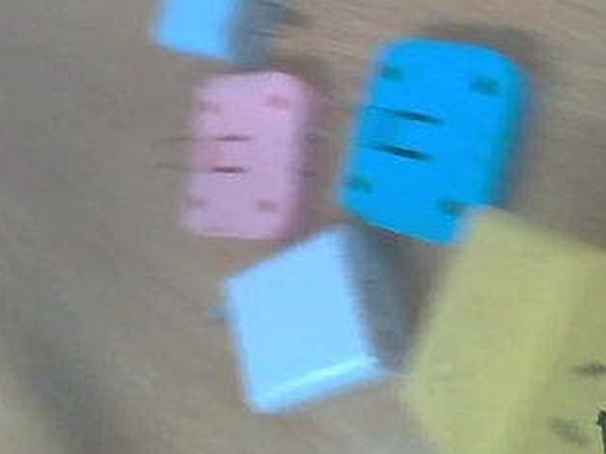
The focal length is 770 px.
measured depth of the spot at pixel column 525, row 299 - 16.7 cm
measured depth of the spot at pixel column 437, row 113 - 24.9 cm
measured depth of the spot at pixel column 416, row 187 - 25.0 cm
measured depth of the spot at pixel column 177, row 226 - 33.2 cm
